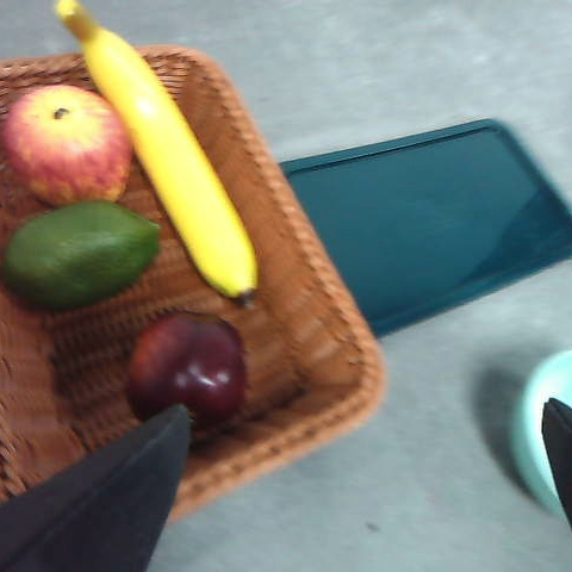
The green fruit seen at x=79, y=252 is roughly 6 cm across.
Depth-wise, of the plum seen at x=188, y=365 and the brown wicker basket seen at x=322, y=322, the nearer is the plum.
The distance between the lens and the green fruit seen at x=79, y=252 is 30 cm.
